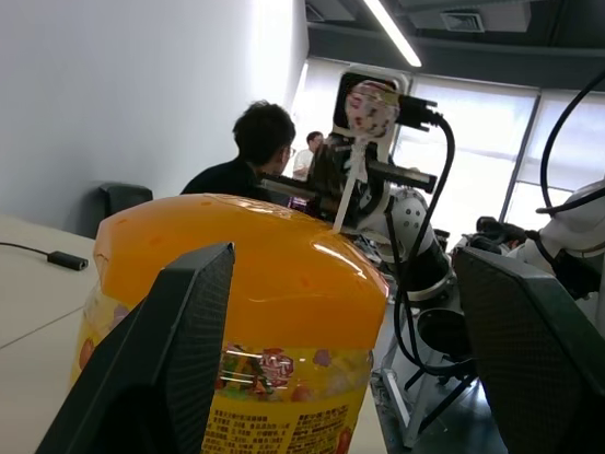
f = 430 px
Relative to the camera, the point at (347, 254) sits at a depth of 18.7 centimeters.
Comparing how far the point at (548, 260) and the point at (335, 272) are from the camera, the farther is the point at (548, 260).
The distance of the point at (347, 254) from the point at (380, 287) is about 2.0 centimeters.
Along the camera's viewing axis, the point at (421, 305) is 42.9 centimeters out.
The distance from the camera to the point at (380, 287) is 18.4 centimeters.
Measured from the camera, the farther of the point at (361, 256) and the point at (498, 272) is the point at (361, 256).
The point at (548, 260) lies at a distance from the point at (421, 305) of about 12.3 centimeters.
